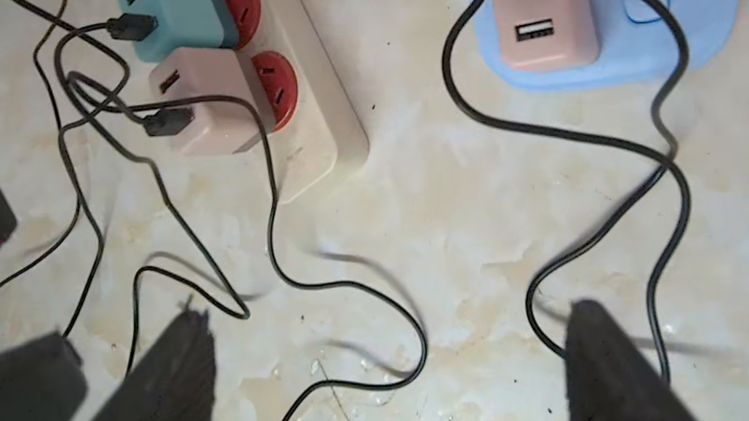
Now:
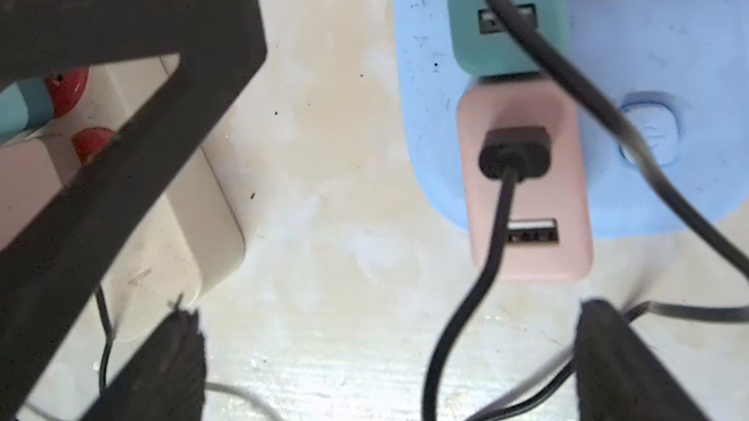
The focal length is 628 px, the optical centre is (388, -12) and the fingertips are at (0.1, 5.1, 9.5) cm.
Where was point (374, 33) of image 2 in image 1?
out of view
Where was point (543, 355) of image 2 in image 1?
[598, 209]
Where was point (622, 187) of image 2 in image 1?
[631, 43]
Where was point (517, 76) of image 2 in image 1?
out of view
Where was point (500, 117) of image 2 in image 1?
out of view
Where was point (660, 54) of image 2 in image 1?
out of view
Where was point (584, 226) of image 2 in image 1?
[570, 23]
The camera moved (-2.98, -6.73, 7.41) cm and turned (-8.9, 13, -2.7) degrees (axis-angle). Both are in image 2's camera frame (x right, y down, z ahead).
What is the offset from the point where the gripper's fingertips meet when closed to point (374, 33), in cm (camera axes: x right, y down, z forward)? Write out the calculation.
Match in image 1: out of view, so can't triangulate
Depth by eye ~ 22.5 cm
Right of the camera = (x - centre x) * depth / focal length = (374 - 388) * 22.5 / 628 = -0.5 cm
Down from the camera = (y - centre y) * depth / focal length = (33 - (-12)) * 22.5 / 628 = 1.6 cm
Offset = (right, down, depth) - fingertips = (-0.5, 1.6, 22.5) - (0.1, 5.1, 9.5) = (-0.6, -3.5, 13.0) cm
Is that point where the fingertips would close? no
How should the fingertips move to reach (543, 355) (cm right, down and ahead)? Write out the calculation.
Match in image 1: (598, 209)
Lens distortion: small
Without the rotation = (598, 209) rotated by (8.9, -13, 2.7) degrees = (436, 102)
Disparity in y = 102 - 355 = -253 px
Pixels from centre = 102 - (-12) = 114 px
Depth = (focal length * move down - pixels from centre * move ahead) / disparity = (628 * (-6.73) - 114 * 7.41) / (-253) = (-4226.44 - 844.74) / (-253) = -5071.18 / (-253) = 20.0 cm
Right of the camera ~ 5.0 cm
Down from the camera ~ 10.9 cm
Offset = (right, down, depth) - fingertips = (5.0, 10.9, 20.0) - (0.1, 5.1, 9.5) = (4.9, 5.8, 10.5) cm
Is that point where the fingertips would close? no
